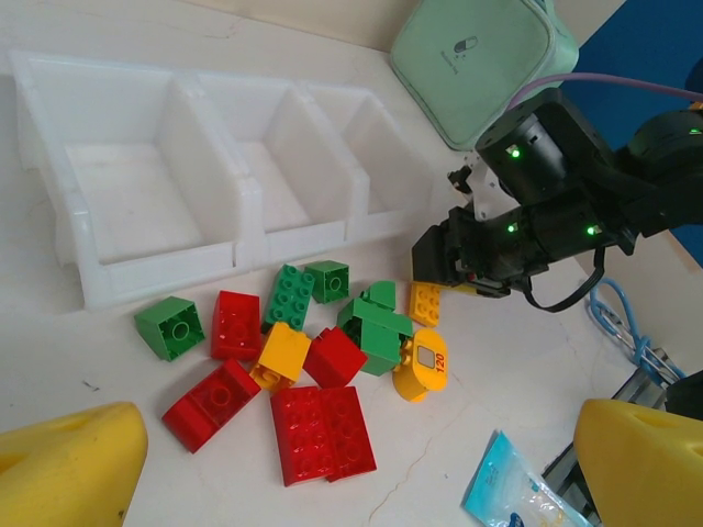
> How much greater is the camera distance to the spot at [631, 126] than to the spot at [105, 304]? A rough figure will do. Spell it out.
Forty-four centimetres
> the spot at [154, 481] vs the spot at [331, 40], which is further away
The spot at [331, 40]
> Can you measure the spot at [110, 96] to the spot at [631, 126]? A rough figure will do. Spell it out.
Seventy-six centimetres
> Tell me the distance from the viewpoint to the spot at [637, 424]. A rough figure will do. Spell it out.
Eight centimetres
> Tell me if the spot at [311, 69] is beyond 100 centimetres from the camera.
No
